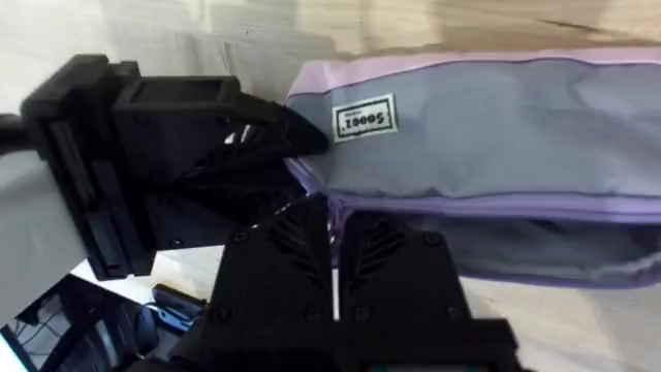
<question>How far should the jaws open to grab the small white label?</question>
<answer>Approx. 0.020 meters</answer>
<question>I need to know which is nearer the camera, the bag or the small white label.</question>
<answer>The bag</answer>
